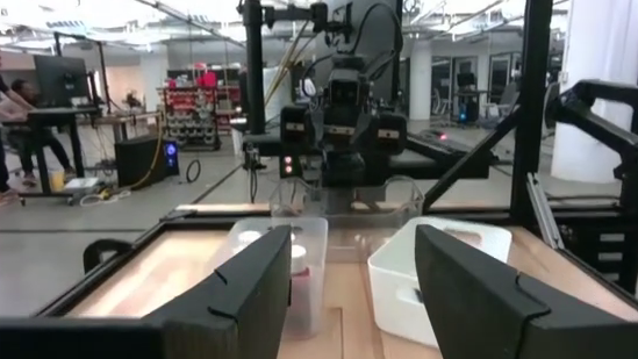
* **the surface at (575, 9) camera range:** 3.59 meters
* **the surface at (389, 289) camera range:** 0.42 meters
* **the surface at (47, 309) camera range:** 0.49 meters
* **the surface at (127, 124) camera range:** 5.33 meters
